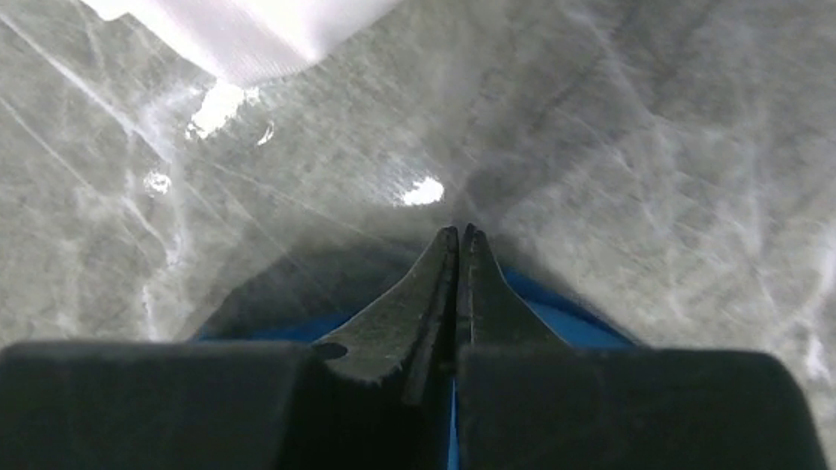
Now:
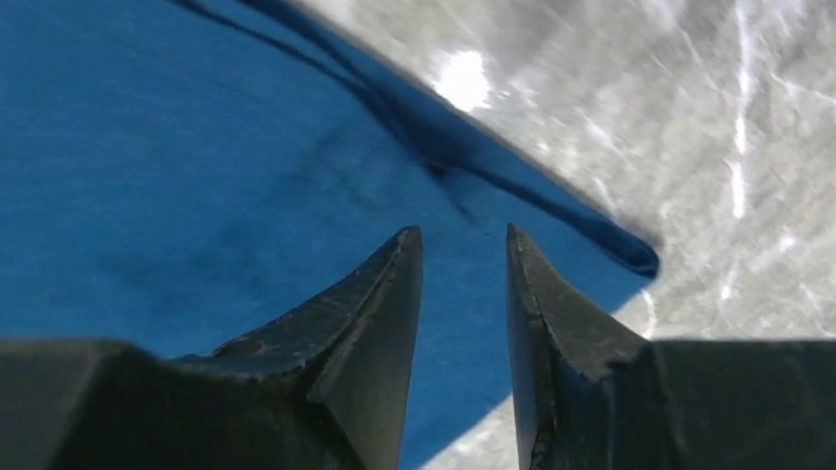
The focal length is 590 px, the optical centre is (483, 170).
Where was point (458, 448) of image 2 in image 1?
out of view
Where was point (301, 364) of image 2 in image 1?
on the gripper
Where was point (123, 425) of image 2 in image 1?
on the gripper
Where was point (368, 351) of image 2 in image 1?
on the gripper
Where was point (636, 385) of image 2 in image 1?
on the gripper
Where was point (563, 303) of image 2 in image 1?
on the gripper
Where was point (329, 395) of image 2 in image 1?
on the gripper
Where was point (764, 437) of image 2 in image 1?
on the gripper
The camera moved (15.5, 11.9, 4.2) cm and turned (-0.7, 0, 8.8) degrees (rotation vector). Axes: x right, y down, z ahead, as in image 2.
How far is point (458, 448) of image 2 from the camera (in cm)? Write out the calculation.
Match in image 1: out of view, so can't triangulate
Depth ≈ 29.2 cm
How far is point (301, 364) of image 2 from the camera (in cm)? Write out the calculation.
Match in image 1: it moves with the camera, so can't triangulate
Depth ≈ 6.8 cm
